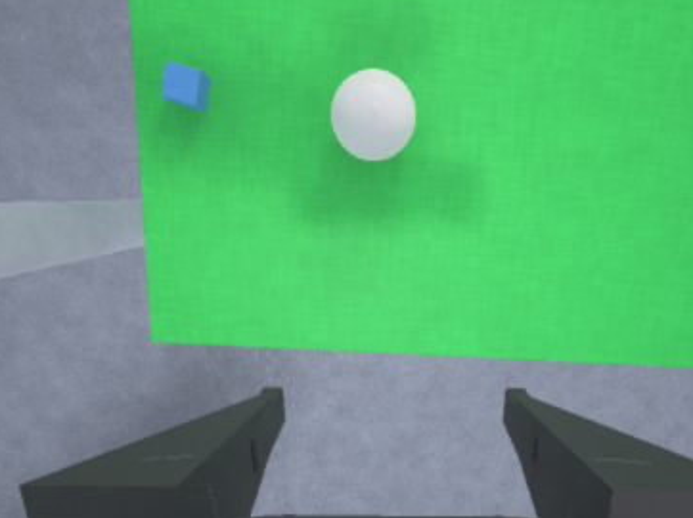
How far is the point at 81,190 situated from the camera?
1245mm

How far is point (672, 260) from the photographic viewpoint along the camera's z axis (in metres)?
0.412

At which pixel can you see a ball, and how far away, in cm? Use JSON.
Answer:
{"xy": [374, 115], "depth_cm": 34.5}

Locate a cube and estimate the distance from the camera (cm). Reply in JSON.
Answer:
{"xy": [186, 86], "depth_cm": 38.9}

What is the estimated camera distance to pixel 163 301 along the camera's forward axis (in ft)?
1.441

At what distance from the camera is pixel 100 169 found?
123.6 centimetres

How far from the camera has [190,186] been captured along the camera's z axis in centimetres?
42.5

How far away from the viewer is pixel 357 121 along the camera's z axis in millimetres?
350

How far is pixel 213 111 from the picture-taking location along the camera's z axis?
1.365 ft

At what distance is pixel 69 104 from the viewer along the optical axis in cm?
122.0

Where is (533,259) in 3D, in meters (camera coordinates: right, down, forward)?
(0.179, 0.002, 0.418)

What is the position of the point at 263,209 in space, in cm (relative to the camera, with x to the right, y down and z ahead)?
(-7.1, -4.0, 42.4)
